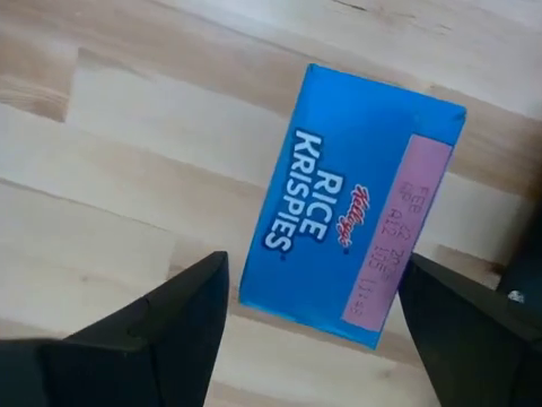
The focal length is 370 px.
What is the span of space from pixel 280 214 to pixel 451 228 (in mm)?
162

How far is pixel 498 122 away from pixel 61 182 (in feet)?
0.846

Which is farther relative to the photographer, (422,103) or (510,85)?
(510,85)

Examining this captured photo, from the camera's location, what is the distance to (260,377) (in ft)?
0.810

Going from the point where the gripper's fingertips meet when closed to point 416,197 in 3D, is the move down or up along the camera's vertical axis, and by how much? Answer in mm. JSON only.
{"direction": "up", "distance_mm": 21}

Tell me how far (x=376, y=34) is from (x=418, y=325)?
16.2cm

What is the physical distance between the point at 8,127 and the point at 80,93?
0.157 feet

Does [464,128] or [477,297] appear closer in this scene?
[477,297]

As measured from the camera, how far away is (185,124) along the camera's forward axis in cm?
20.9

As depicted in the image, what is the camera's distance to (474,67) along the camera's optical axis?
198 millimetres

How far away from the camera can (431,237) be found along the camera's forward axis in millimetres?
221

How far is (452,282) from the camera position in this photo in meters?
0.081

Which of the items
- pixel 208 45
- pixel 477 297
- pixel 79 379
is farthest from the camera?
pixel 208 45

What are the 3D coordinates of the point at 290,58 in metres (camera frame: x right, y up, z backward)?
(0.011, 0.079, -0.199)

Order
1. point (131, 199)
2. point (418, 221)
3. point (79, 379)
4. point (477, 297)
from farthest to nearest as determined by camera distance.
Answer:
point (131, 199), point (418, 221), point (477, 297), point (79, 379)

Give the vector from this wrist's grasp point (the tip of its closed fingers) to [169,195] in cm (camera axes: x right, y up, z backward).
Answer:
(-7.4, 2.4, -11.1)

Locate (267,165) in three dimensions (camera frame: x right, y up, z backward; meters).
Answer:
(-0.002, 0.022, -0.213)

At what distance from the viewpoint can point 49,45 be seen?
0.659 ft

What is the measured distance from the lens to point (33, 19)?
7.80 inches

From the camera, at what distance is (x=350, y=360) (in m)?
0.242

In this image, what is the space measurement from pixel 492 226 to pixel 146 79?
8.74 inches

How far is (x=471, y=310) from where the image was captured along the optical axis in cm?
6.9

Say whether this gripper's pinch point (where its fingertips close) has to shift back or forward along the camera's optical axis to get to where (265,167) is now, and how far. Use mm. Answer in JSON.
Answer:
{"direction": "forward", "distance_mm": 105}

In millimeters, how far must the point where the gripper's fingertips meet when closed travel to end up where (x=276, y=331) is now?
146

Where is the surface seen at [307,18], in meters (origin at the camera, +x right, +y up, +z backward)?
(0.020, 0.099, -0.195)

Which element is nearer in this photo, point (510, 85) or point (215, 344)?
point (215, 344)

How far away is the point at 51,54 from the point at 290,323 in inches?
8.32
